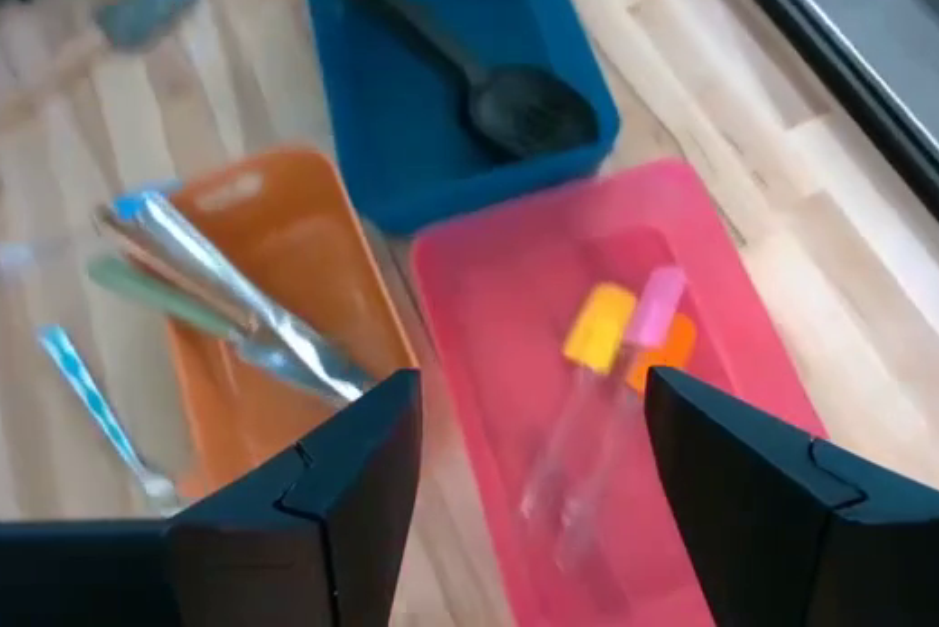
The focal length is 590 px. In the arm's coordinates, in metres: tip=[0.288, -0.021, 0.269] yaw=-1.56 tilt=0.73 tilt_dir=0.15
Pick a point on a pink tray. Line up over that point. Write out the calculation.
Pink tray: pixel (511, 264)
Where the gripper would land: (561, 483)
Error right in the picture ≈ -0.029 m
Error up in the picture ≈ 0.149 m
Picture right, in the arm's axes = (cos(yaw), sin(yaw)) = (cos(-1.56), sin(-1.56)) = (0.011, -1.000)
Picture up, in the arm's axes = (-sin(yaw), cos(yaw)) = (1.000, 0.011)
Move = error right · picture right + error up · picture up = -0.029 · (0.011, -1.000) + 0.149 · (1.000, 0.011) = (0.149, 0.031) m
Goal = tip + move = (0.288, -0.021) + (0.149, 0.031) = (0.437, 0.010) m
Distance to move = √(0.149² + 0.031²) = 0.152 m
Already lined up (within 0.02 m)? 0.152 ≥ 0.02, so no
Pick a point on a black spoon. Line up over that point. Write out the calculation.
Black spoon: pixel (531, 114)
Where the gripper would land: (561, 483)
Error right in the picture ≈ -0.011 m
Error up in the picture ≈ 0.253 m
Picture right, in the arm's axes = (cos(yaw), sin(yaw)) = (cos(-1.56), sin(-1.56)) = (0.011, -1.000)
Picture up, in the arm's axes = (-sin(yaw), cos(yaw)) = (1.000, 0.011)
Move = error right · picture right + error up · picture up = -0.011 · (0.011, -1.000) + 0.253 · (1.000, 0.011) = (0.253, 0.014) m
Goal = tip + move = (0.288, -0.021) + (0.253, 0.014) = (0.541, -0.007) m
Distance to move = √(0.253² + 0.014²) = 0.253 m
Already lined up (within 0.02 m)? 0.253 ≥ 0.02, so no
